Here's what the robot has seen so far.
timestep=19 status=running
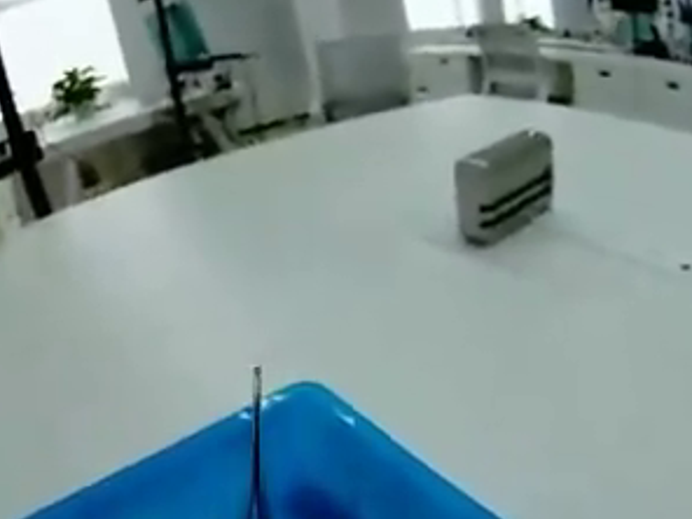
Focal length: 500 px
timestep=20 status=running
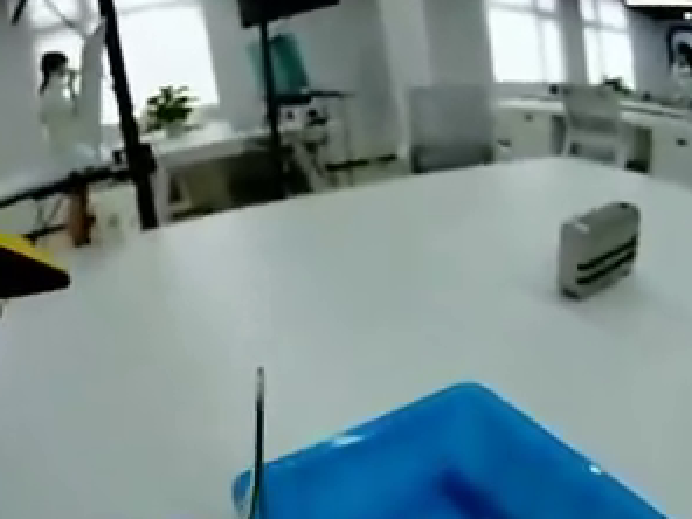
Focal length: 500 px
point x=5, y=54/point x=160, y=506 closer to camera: Point x=160, y=506
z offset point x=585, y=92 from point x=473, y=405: 2282 millimeters
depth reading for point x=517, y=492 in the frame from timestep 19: 177 millimeters
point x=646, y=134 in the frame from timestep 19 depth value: 684 millimeters
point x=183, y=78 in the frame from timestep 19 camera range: 2309 millimeters
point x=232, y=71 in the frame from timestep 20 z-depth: 4131 millimeters
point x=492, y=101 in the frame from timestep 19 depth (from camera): 994 millimeters
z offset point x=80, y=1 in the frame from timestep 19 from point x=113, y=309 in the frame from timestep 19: 2985 millimeters
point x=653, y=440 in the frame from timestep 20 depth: 237 millimeters
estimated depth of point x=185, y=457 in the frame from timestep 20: 253 millimeters
